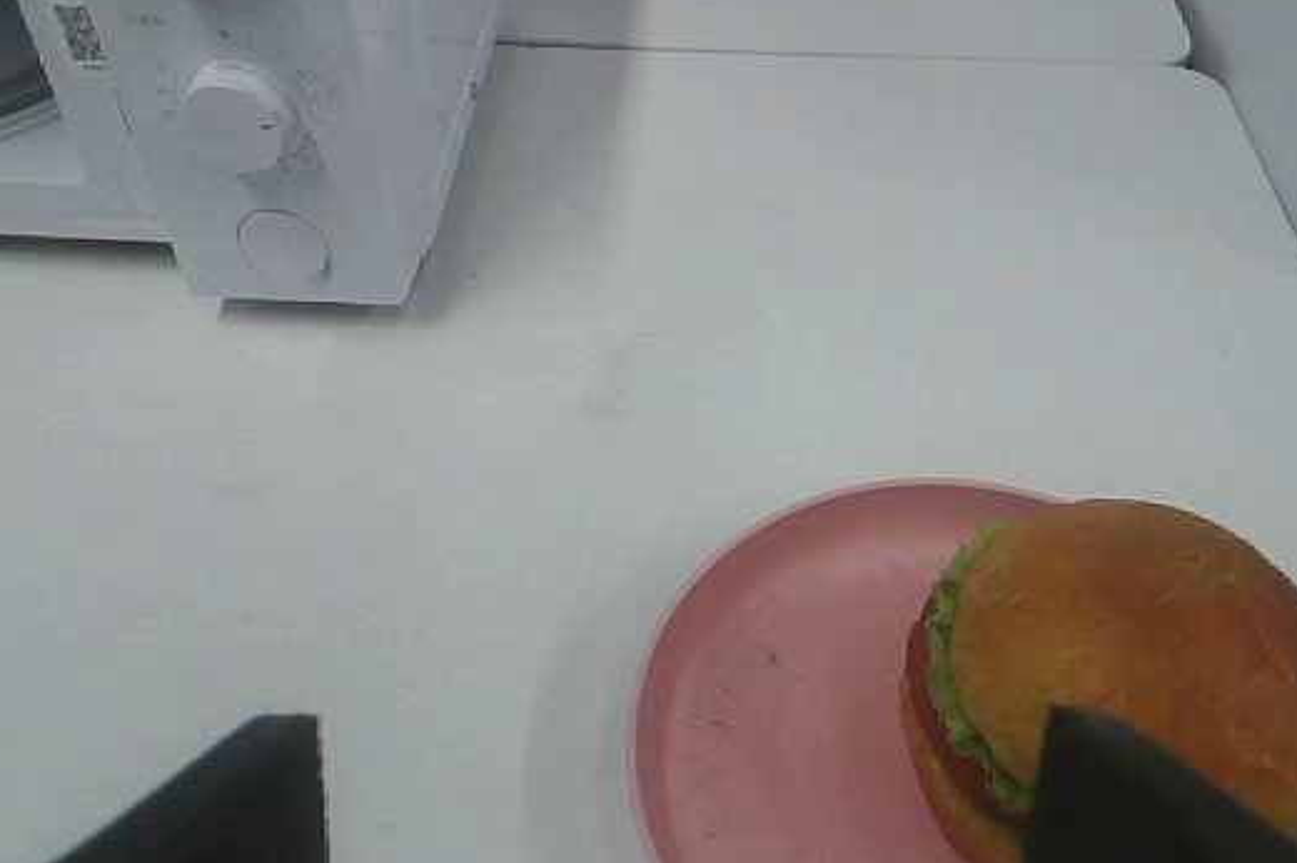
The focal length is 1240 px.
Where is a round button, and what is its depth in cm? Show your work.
Location: (280, 243)
Opposite edges: (240, 245), (327, 245)
Size in the image = 327 - 240 = 87 px
Real size ≈ 3.6 cm
Distance = focal length · real size / size in the image = 1240 · 3.6 / 87 = 51.3 cm
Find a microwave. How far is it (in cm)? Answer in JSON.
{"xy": [245, 98], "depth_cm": 43.8}
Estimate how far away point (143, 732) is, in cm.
40.9
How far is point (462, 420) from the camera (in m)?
0.51
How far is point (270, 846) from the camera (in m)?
0.10
